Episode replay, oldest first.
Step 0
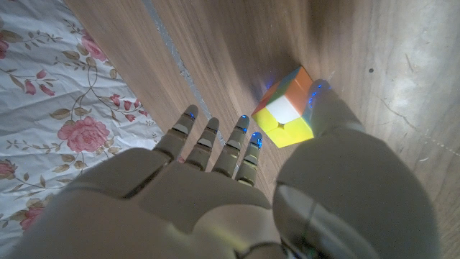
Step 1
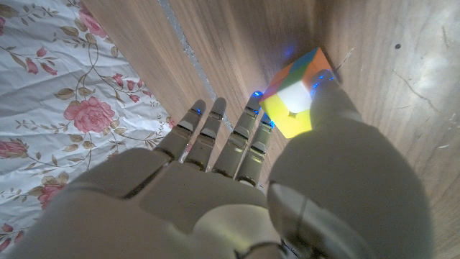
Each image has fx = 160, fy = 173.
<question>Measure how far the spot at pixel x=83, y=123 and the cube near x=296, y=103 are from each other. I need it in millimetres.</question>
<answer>459</answer>
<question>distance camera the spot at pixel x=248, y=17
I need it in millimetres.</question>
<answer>165</answer>
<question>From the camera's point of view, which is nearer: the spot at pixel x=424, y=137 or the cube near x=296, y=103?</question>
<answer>cube near x=296, y=103</answer>
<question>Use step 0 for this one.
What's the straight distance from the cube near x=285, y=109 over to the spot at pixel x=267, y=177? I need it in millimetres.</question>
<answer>228</answer>
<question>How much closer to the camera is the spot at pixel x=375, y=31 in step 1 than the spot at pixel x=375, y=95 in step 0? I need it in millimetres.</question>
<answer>25</answer>
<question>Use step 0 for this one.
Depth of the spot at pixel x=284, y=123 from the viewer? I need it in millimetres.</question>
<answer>157</answer>
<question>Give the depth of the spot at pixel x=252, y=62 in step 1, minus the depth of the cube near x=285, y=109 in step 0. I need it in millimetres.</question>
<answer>55</answer>
